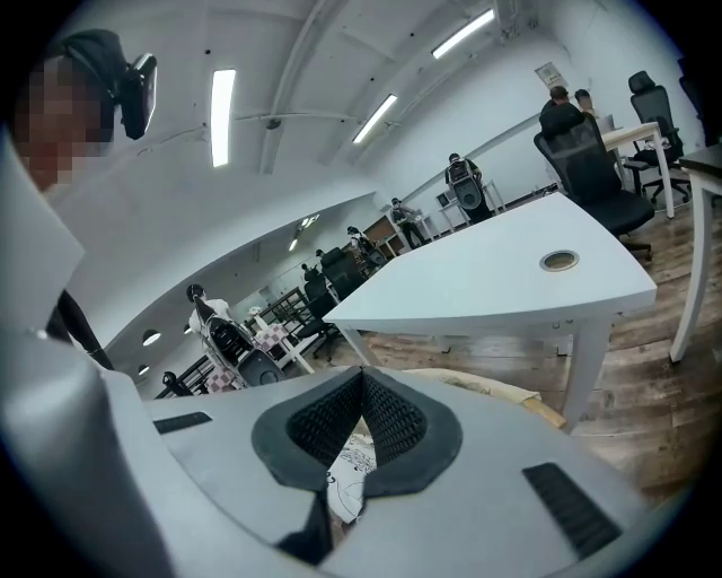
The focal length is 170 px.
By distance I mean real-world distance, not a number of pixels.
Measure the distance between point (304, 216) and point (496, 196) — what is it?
14.019 ft

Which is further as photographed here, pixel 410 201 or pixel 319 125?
pixel 410 201

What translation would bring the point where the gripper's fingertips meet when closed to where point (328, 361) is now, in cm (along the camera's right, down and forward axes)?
(-42.8, 94.1, 191.0)

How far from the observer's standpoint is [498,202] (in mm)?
3075

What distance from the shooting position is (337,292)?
235.3 centimetres

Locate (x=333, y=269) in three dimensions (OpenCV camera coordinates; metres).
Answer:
(-0.416, -0.188, 2.336)

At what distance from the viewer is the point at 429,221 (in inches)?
177.50

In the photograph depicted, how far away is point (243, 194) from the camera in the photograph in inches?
106.92

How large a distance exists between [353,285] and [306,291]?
2.692 feet

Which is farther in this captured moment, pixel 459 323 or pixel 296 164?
pixel 296 164

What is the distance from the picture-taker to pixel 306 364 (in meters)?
1.925

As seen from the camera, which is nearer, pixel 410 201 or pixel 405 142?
pixel 405 142

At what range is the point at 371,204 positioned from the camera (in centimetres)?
528.8

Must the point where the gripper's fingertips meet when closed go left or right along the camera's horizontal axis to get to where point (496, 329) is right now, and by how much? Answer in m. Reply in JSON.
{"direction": "right", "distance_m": 0.221}

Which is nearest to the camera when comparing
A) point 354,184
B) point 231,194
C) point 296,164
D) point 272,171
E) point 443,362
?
point 443,362

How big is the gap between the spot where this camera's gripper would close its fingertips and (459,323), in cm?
22.1

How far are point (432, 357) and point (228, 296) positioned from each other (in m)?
5.861

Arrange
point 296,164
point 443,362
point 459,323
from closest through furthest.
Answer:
point 459,323 < point 443,362 < point 296,164

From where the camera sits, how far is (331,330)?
8.038 feet

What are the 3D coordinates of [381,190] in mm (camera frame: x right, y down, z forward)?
(553, -2789, 4771)

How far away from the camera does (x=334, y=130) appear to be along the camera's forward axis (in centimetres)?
301.2

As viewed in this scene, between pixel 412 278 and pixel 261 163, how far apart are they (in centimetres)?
381.5

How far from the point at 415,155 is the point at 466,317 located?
4.760m

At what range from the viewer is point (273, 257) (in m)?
5.430

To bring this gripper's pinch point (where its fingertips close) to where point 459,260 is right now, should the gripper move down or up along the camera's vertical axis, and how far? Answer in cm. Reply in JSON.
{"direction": "up", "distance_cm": 11.6}

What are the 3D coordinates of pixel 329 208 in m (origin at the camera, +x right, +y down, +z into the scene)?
(-0.806, -1.795, 3.887)

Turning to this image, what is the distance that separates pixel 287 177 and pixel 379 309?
4.073 metres
